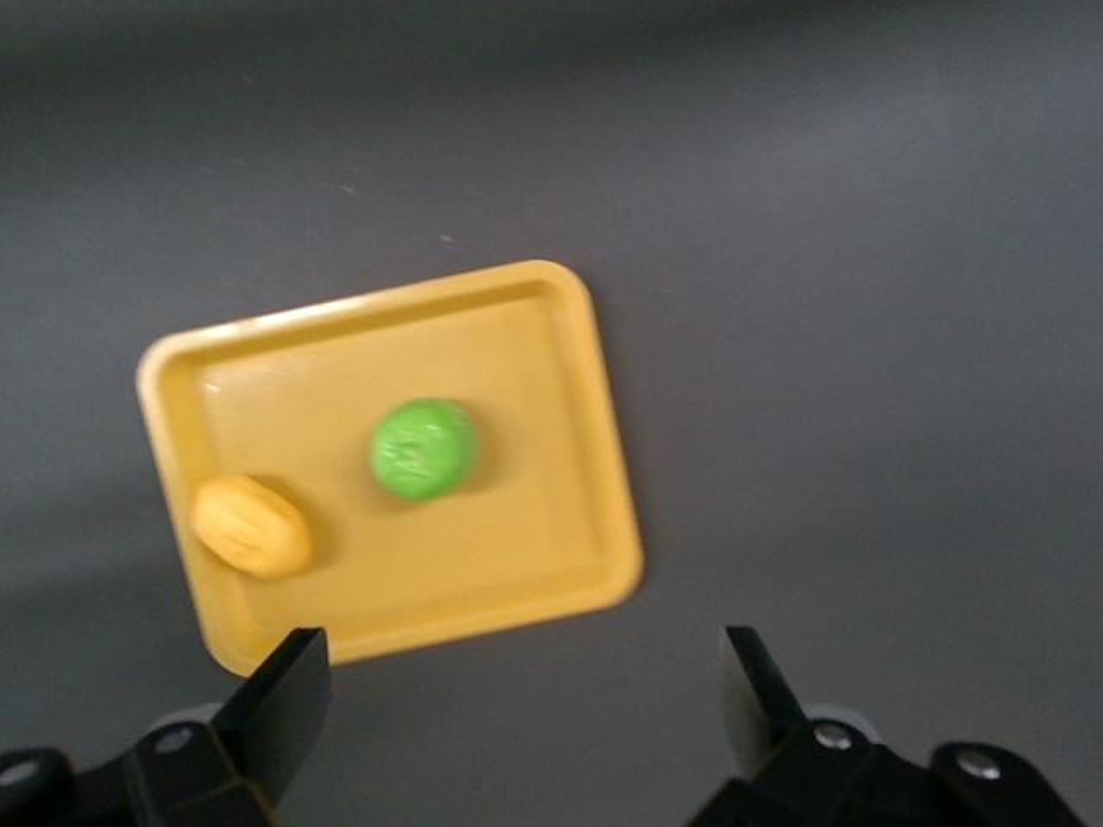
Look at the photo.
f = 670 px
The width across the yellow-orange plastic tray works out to 33.0 cm.
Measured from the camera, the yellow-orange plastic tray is 51.0 cm away.
